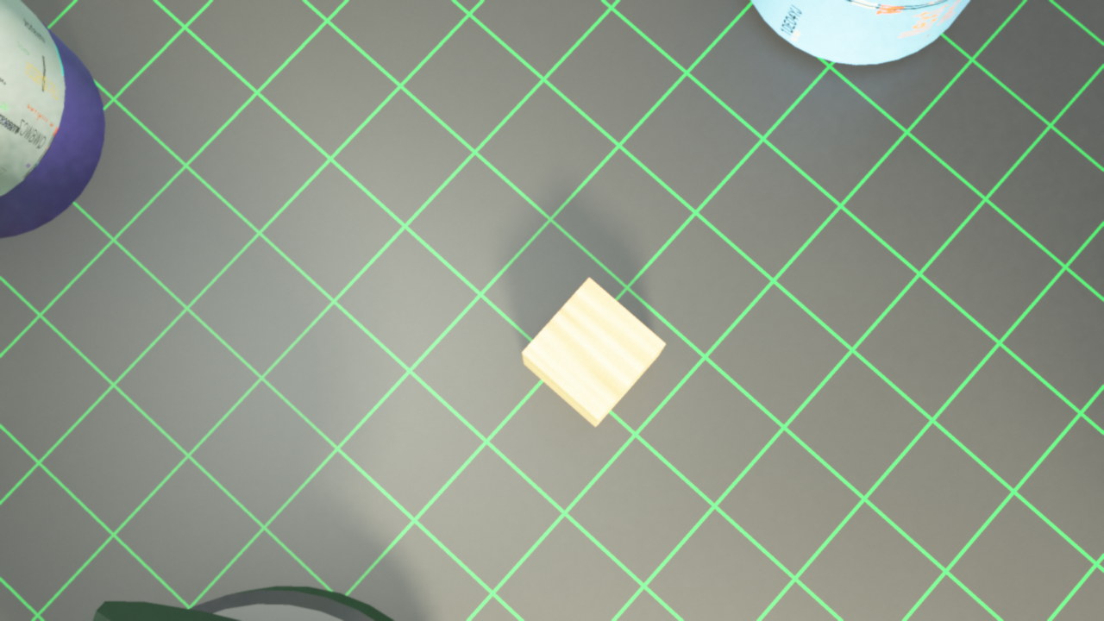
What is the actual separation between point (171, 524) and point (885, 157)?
0.886 ft

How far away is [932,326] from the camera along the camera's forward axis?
466 millimetres

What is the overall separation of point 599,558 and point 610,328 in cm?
7.9

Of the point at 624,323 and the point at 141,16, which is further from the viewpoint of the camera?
the point at 141,16

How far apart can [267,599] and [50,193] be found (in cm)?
15.2

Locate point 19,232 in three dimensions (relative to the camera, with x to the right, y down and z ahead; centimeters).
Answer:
(-18.0, -2.6, 46.9)

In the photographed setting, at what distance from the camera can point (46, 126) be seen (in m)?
0.427

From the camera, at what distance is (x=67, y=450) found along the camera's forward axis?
46.0cm

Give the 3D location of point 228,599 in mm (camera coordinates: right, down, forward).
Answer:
(-98, 88, 421)

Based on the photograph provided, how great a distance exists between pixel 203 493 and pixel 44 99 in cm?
13.6

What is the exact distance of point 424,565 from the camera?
0.454 meters

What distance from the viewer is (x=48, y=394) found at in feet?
1.518

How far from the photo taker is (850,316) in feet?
1.531

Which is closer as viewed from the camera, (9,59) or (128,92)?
(9,59)

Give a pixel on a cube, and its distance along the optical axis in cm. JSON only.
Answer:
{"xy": [592, 352], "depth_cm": 43.3}

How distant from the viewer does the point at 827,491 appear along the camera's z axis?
45.8 cm

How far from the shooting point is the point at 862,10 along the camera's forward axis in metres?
0.427

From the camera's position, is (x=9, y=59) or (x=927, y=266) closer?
(x=9, y=59)
